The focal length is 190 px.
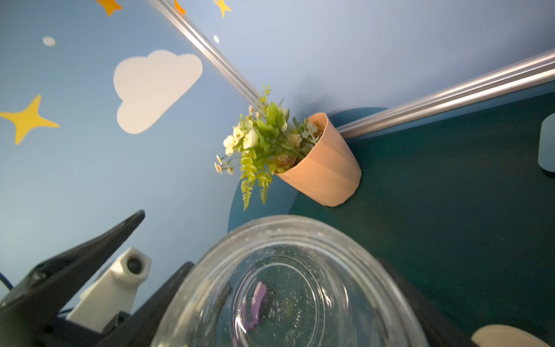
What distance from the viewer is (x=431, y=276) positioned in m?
0.297

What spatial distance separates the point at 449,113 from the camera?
0.426m

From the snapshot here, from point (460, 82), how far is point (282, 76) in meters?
0.413

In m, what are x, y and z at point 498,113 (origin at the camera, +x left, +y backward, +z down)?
(-0.411, -0.360, -0.084)

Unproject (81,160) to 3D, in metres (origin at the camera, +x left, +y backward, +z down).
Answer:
(0.474, -0.469, -0.003)

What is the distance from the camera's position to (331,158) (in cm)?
45.8

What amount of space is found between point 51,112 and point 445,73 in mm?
862

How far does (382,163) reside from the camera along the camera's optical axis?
0.508 m

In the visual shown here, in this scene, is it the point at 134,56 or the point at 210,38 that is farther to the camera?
the point at 210,38

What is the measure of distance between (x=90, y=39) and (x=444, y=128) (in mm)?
887

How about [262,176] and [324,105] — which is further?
[324,105]

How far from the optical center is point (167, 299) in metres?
0.067

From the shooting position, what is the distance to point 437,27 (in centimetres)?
33.6

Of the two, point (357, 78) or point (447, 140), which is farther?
point (357, 78)

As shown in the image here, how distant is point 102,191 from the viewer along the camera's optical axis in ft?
1.597

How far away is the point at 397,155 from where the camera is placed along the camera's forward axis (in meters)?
0.488

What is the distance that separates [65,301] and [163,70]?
61.2cm
